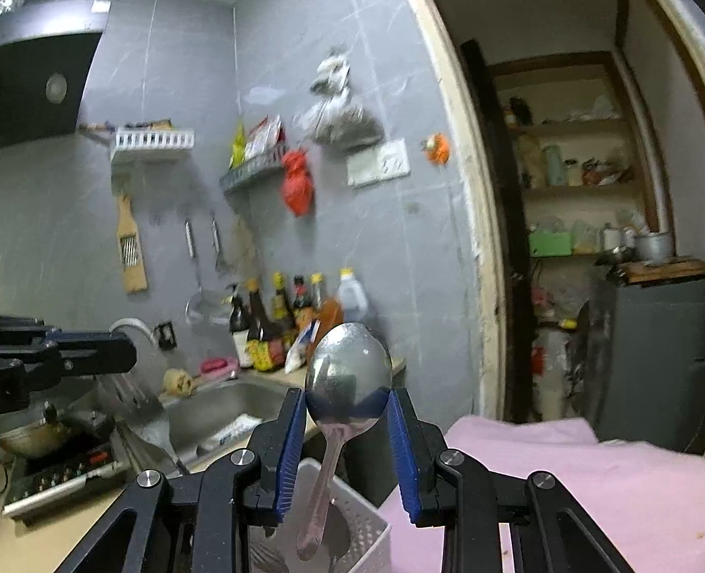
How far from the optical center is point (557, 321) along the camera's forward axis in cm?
159.1

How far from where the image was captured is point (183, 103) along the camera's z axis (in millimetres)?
847

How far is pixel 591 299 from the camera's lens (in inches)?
43.37

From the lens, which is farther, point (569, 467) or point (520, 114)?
point (520, 114)

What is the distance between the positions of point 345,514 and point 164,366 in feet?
2.651

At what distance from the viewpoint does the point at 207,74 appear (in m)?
0.910

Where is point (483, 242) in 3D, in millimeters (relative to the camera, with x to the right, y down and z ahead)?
(285, -101, 646)

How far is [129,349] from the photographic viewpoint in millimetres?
127

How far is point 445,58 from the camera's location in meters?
0.584

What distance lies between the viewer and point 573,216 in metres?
1.519

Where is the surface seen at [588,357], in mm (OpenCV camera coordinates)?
(1090, 292, 1127)

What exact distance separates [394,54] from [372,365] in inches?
32.31

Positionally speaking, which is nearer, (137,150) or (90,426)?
(90,426)

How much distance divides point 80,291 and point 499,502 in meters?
0.939

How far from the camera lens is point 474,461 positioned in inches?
2.73

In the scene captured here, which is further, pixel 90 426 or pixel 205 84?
pixel 205 84

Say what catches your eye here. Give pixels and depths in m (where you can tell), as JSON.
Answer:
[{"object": "whisk", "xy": [270, 560]}, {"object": "pink cloth", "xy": [598, 485]}, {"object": "metal spoon", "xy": [347, 369], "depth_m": 0.119}]

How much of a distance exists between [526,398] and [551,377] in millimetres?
166
